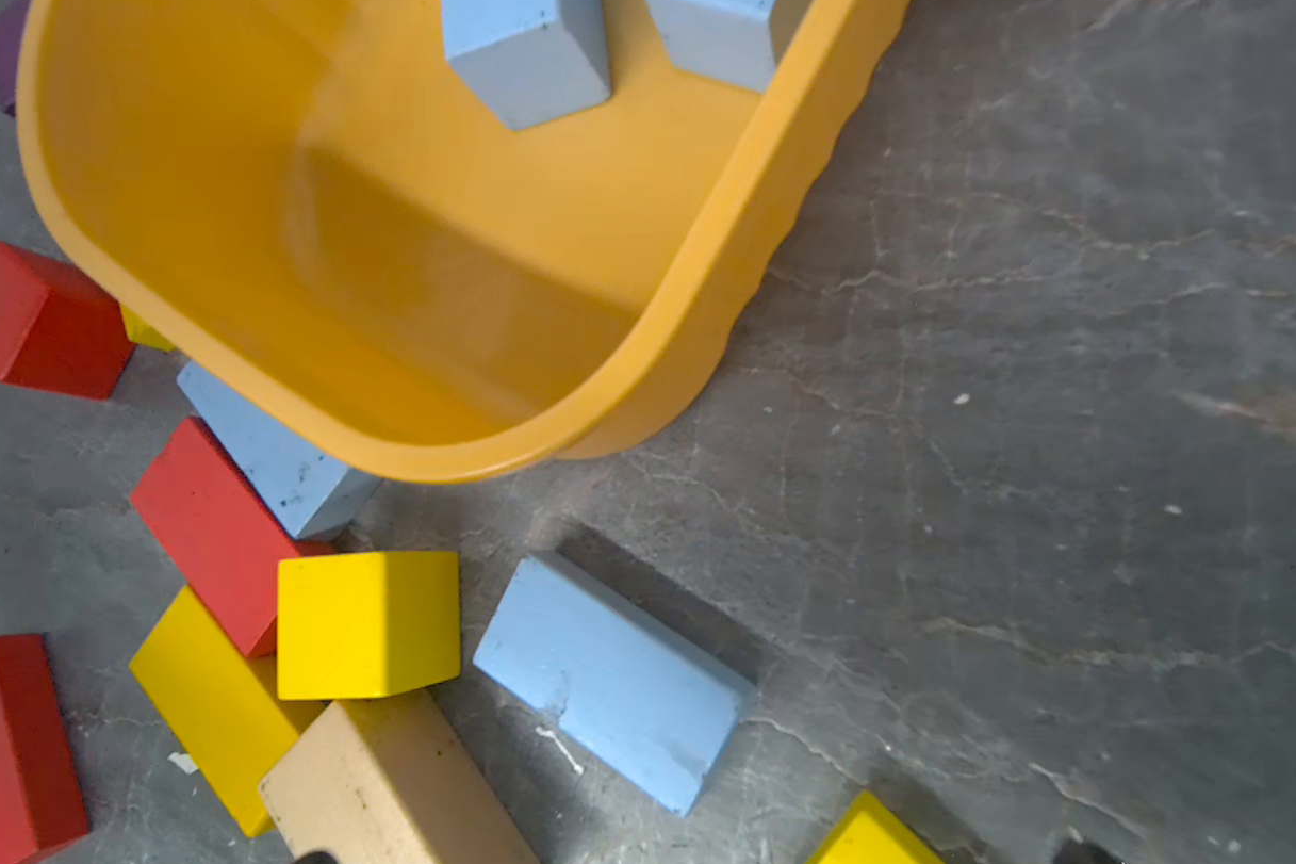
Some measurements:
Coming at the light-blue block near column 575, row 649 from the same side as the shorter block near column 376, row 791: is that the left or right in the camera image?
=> left
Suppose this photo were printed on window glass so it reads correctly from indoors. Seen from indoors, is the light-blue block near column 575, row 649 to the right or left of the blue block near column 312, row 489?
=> right
